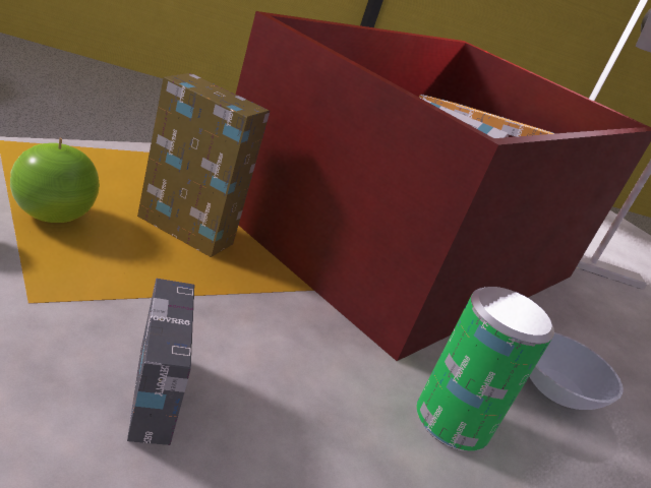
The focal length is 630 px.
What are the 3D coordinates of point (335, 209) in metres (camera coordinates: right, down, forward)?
(0.009, -0.033, 0.602)

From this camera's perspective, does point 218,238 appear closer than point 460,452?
No

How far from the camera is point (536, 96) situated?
848mm

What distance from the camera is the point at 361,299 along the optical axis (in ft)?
1.958

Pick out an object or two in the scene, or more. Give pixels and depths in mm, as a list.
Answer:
- can (483, 367): 463 mm
- box (200, 162): 598 mm
- bowl (576, 375): 639 mm

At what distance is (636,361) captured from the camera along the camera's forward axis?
720 millimetres

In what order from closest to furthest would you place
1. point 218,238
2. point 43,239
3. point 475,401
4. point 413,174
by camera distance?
point 475,401
point 413,174
point 43,239
point 218,238

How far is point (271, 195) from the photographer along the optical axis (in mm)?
661

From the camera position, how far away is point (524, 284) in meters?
0.729

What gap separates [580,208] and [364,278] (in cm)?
29.4

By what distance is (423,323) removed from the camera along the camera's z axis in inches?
22.61

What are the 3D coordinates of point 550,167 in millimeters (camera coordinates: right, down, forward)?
(208, -71, 580)

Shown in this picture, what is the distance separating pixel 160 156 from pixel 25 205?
130 mm

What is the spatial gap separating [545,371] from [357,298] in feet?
0.688

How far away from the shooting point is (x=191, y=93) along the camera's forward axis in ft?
1.894

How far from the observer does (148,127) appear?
2552mm

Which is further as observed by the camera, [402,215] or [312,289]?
[312,289]

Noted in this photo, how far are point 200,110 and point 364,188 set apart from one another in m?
0.167
